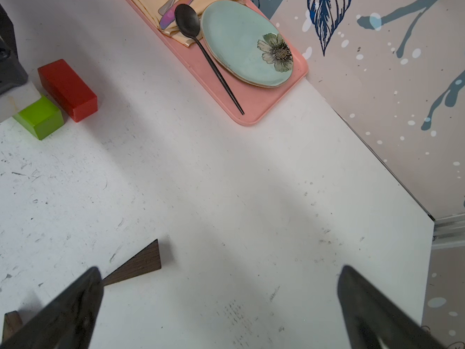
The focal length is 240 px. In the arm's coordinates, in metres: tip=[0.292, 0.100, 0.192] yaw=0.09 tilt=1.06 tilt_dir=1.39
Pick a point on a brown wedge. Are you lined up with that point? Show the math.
Brown wedge: pixel (141, 262)
Spot straight below the gripper: (143, 286)
Gap right in the image ~ -0.010 m
Gap up in the image ~ 0.018 m
Image right, in the arm's axes = (cos(yaw), sin(yaw)) = (cos(0.09), sin(0.09)) = (0.996, 0.090)
Image up, in the arm's axes = (-sin(yaw), cos(yaw)) = (-0.090, 0.996)
Move = gap right * image right + gap up * image up = -0.010 * (0.996, 0.090) + 0.018 * (-0.090, 0.996) = (-0.012, 0.017) m
New position = tip + move = (0.292, 0.100) + (-0.012, 0.017) = (0.280, 0.117) m
Length of the move = sqrt((-0.012)**2 + 0.017**2) = 0.021 m
Lined up (within 0.02 m)? 0.021 >= 0.02, so no
